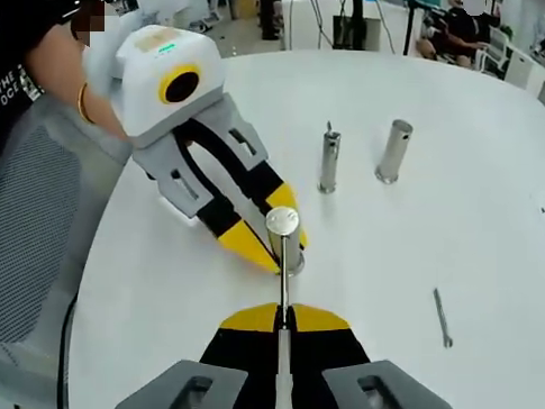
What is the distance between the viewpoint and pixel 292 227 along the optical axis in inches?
5.09

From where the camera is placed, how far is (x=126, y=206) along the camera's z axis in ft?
0.79

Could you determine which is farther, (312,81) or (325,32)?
(325,32)

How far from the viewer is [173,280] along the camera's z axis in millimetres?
185

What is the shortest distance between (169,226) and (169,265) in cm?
4.2

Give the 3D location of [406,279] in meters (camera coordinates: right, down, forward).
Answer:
(0.108, 0.061, 0.165)

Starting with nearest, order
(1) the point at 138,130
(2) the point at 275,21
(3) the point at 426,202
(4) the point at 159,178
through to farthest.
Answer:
(1) the point at 138,130
(4) the point at 159,178
(3) the point at 426,202
(2) the point at 275,21

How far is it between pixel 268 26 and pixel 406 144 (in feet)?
12.29

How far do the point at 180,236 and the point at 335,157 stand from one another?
0.15 metres

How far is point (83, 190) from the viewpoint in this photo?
26.5 cm

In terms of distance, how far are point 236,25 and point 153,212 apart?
5156 mm

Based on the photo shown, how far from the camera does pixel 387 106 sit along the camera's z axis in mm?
306

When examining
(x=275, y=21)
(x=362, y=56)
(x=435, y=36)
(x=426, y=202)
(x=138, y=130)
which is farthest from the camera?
(x=275, y=21)

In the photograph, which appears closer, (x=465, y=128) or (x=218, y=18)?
(x=465, y=128)

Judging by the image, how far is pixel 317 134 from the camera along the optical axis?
0.28 meters

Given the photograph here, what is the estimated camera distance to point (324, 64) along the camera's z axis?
40.9 centimetres

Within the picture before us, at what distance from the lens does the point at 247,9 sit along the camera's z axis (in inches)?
137.88

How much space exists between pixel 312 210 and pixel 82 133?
0.35m

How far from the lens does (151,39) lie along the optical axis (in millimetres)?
96

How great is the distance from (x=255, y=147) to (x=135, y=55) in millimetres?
105

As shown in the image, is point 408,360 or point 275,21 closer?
point 408,360

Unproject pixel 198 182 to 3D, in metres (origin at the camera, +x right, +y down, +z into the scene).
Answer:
(-0.049, -0.014, 0.152)

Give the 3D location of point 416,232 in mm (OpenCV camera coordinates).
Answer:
(130, 26, 187)
